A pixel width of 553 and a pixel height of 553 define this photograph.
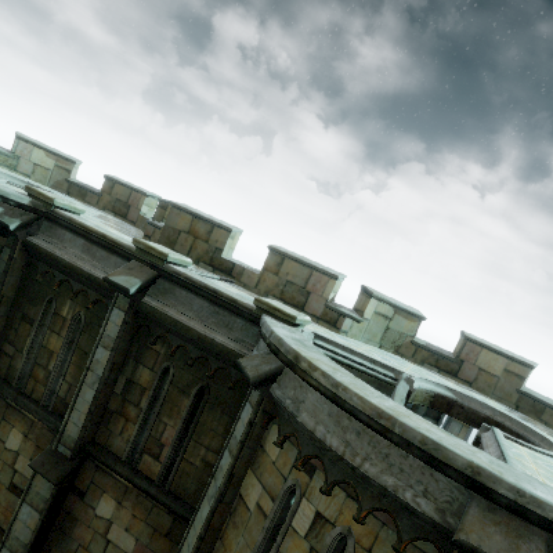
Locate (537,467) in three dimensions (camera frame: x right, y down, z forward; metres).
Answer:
(3.83, 2.81, 5.86)

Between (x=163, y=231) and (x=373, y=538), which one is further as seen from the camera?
(x=163, y=231)

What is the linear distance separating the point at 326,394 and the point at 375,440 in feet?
2.92

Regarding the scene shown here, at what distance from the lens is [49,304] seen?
1137 centimetres

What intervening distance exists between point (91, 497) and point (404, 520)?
801 centimetres

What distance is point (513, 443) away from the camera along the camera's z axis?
701 cm

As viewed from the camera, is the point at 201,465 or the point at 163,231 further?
the point at 163,231

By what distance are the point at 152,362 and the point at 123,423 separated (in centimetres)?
159

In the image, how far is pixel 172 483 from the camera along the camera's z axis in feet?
30.8

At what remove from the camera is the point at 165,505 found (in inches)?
364

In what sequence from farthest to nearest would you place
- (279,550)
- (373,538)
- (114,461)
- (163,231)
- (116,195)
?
(116,195) → (163,231) → (114,461) → (279,550) → (373,538)

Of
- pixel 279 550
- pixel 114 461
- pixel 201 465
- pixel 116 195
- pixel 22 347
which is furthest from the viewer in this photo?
pixel 116 195

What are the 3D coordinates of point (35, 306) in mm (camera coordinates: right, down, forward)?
(-5853, 818, 11488)

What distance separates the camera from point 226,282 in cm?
1275

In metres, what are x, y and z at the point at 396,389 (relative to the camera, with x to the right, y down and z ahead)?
(2.53, 2.38, 8.87)

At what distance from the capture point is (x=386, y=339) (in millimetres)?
12936

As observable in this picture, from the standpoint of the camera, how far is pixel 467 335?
43.1ft

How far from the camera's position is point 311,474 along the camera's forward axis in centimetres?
583

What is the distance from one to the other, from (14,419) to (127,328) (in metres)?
4.19

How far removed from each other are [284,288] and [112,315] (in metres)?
4.75

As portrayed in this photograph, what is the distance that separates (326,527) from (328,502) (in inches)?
12.4

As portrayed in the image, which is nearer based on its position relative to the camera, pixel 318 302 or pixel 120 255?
pixel 120 255

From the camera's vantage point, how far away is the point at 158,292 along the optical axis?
1002cm
